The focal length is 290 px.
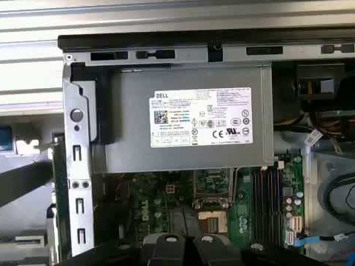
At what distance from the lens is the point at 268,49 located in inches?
8.51

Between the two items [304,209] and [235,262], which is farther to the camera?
[304,209]

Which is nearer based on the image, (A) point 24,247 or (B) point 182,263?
(B) point 182,263

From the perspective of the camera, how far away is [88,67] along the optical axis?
208mm

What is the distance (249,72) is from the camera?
0.226 metres

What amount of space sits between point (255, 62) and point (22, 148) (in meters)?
0.276

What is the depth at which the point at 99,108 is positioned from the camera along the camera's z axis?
0.207 m

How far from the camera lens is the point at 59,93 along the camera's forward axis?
36.9cm

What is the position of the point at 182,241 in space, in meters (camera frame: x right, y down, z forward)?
(0.002, 0.044, 0.118)

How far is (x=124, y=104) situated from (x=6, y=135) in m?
0.184

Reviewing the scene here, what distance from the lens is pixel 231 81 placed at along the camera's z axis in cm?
22.5

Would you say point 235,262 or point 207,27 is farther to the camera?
point 207,27

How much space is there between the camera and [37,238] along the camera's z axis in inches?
13.60

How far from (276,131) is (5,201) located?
12.57 inches

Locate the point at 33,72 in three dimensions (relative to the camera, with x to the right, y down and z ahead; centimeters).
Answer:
(-18.5, -7.8, 36.6)

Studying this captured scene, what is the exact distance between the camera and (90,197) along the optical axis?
0.205m

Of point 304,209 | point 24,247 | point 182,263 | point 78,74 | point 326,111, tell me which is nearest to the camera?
point 182,263

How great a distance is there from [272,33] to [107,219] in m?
0.196

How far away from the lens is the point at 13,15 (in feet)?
1.191

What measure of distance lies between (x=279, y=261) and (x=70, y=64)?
0.180 metres

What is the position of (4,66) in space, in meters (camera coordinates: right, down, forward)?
(-0.222, -0.086, 0.364)

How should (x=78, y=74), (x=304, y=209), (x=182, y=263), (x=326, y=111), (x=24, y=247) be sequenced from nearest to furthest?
(x=182, y=263)
(x=78, y=74)
(x=326, y=111)
(x=24, y=247)
(x=304, y=209)

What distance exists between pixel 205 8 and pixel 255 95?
0.199 metres
